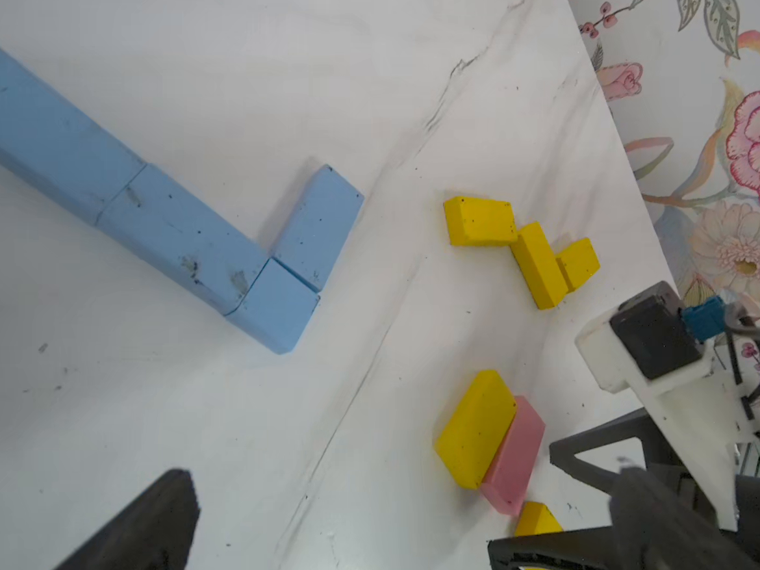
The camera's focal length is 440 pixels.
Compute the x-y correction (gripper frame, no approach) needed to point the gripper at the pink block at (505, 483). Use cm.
Right 5.8 centimeters, then down 14.4 centimeters

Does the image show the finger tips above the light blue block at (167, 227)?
No

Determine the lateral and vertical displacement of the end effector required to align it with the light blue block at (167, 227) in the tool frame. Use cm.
Left 9.6 centimeters, then up 1.6 centimeters

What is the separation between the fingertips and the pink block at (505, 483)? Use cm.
~19.0 centimeters

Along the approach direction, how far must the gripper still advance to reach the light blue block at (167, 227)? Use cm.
~9.8 centimeters

